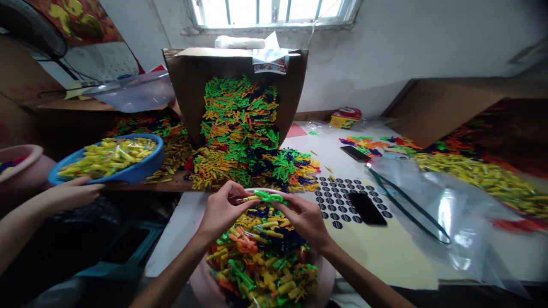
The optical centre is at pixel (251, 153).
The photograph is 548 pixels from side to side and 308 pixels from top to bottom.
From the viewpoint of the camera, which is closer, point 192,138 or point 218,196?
point 218,196

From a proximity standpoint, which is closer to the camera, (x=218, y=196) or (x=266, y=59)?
(x=218, y=196)

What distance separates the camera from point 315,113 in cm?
114.6

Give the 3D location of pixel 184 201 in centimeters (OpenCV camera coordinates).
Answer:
(-27.9, 26.7, 56.3)

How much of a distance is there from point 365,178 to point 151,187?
1016 millimetres

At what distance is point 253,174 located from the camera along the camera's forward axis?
2.016ft

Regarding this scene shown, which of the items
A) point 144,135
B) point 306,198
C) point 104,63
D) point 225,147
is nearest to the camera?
point 144,135

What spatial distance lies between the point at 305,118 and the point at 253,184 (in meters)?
0.933

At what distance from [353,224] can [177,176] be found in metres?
0.771

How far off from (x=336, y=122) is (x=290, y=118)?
0.677 metres

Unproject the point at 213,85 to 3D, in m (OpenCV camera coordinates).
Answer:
(-0.228, -0.546, 0.824)

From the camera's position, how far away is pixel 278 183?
60.8 centimetres

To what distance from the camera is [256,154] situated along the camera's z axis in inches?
27.64

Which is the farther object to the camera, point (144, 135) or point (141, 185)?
point (141, 185)

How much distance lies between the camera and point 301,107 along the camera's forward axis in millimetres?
1113

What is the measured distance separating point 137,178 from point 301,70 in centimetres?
71.1

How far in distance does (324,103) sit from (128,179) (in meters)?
1.271

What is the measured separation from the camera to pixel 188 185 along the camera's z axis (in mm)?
624

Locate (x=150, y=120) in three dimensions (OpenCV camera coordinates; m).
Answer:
(-0.661, -0.288, 0.888)

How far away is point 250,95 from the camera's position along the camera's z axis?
2.670ft

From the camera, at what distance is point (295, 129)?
3.522 ft

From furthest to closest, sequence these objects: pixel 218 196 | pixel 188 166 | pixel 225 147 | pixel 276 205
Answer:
pixel 225 147 → pixel 188 166 → pixel 276 205 → pixel 218 196

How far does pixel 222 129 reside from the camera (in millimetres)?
774
